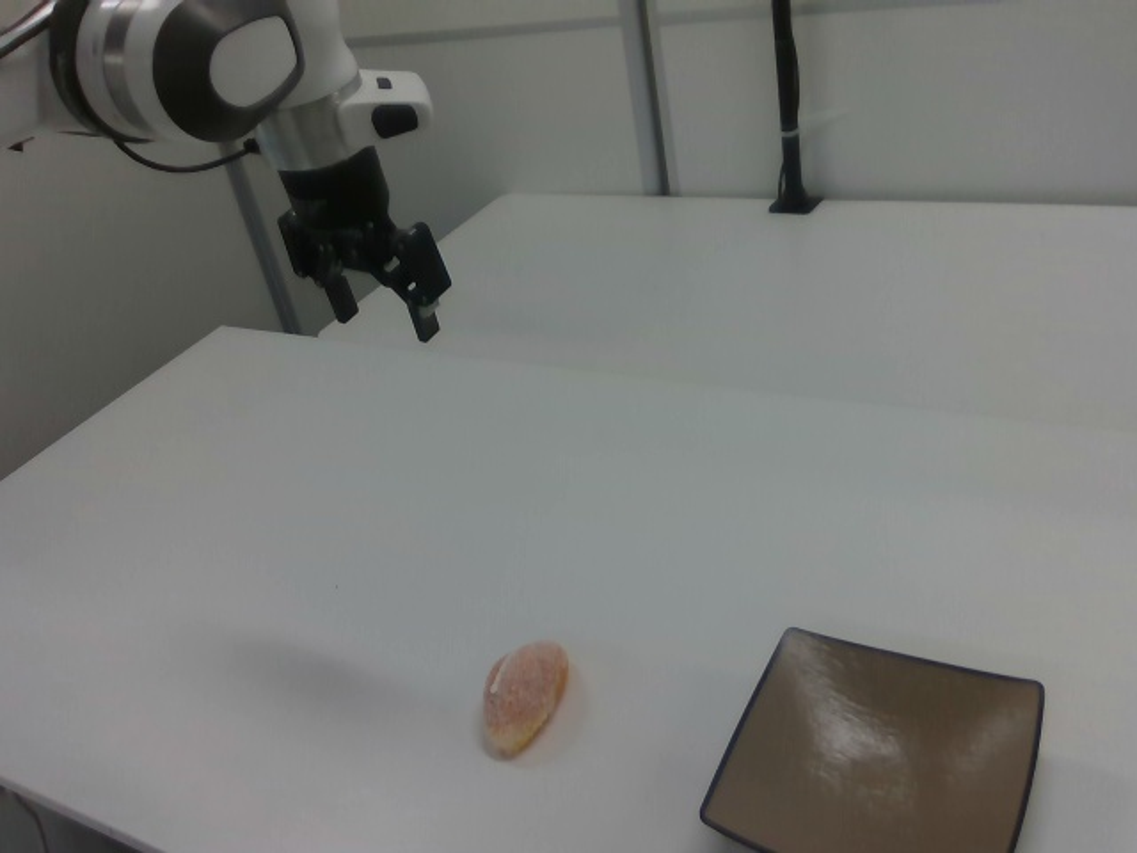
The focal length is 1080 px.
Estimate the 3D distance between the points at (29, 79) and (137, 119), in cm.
7.6
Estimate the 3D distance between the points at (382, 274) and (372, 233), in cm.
3.4
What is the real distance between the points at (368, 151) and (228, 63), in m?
0.16
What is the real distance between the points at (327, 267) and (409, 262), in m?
0.09
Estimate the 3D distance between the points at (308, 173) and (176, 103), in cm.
16.2
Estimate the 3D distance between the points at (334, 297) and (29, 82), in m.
0.30
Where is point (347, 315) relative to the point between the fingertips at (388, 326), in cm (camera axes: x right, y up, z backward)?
-3.8, 1.1, -1.7
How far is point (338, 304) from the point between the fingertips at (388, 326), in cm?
4.8
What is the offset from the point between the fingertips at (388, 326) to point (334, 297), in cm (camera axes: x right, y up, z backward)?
-4.5, 2.4, 0.1
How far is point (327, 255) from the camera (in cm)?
86.9
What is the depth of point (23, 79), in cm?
68.4
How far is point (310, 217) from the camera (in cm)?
81.9
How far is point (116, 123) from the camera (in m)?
0.70
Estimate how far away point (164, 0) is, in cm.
65.5
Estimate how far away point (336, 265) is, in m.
0.90
